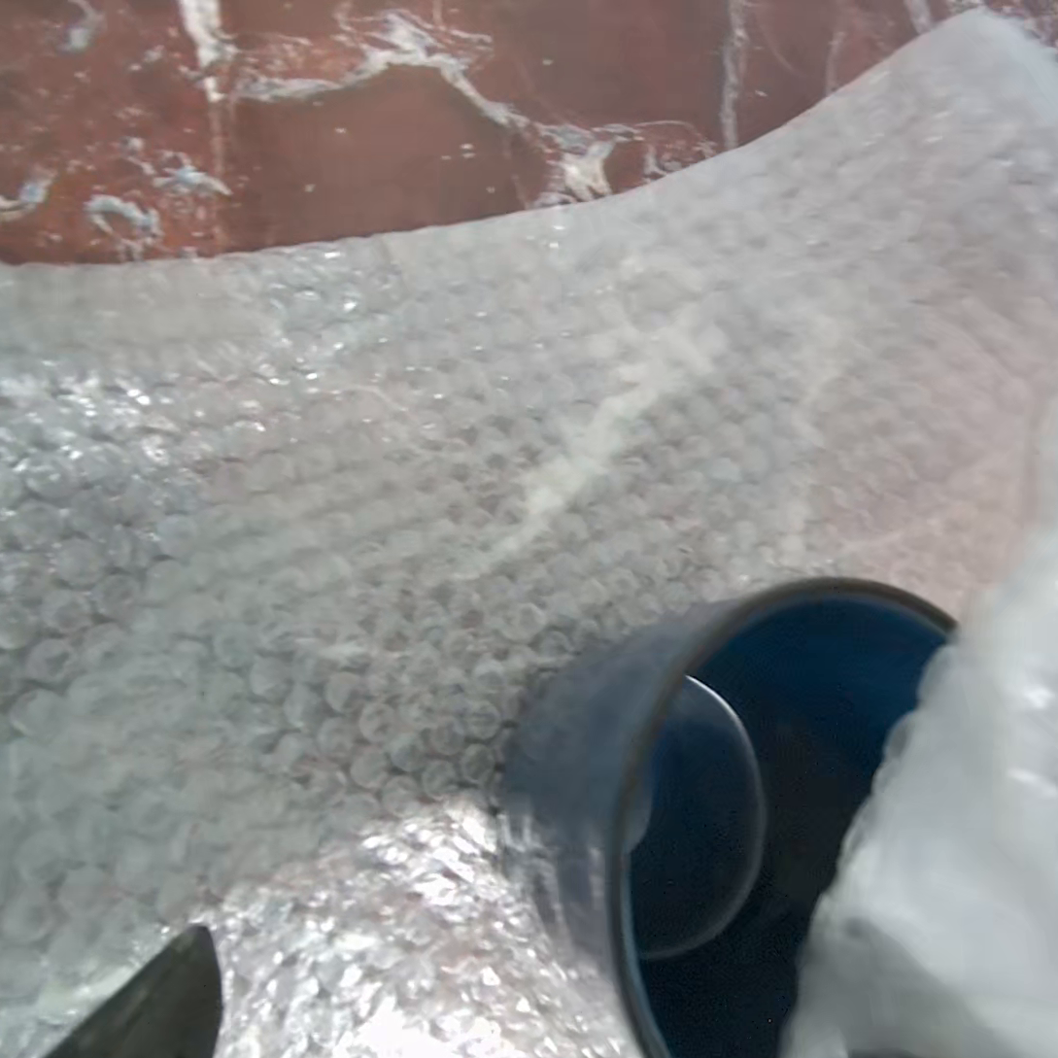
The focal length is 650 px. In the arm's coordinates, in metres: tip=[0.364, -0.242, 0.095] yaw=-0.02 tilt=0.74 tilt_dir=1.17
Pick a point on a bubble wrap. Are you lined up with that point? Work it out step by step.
Bubble wrap: at (109, 576)
Spot straight below the gripper: (426, 857)
Offset right in the image: about -0.078 m
Offset up in the image: about 0.063 m
Image right, in the arm's axes = (cos(yaw), sin(yaw)) = (cos(-0.02), sin(-0.02)) = (1.000, -0.020)
Image up, in the arm's axes = (-sin(yaw), cos(yaw)) = (0.020, 1.000)
Move = offset right * image right + offset up * image up = -0.078 * (1.000, -0.020) + 0.063 * (0.020, 1.000) = (-0.077, 0.065) m
Target = tip + move = (0.364, -0.242) + (-0.077, 0.065) = (0.287, -0.177) m
Distance to move = sqrt((-0.077)^2 + 0.065^2) = 0.101 m
Lined up (within 0.02 m)? 0.101 >= 0.02, so no
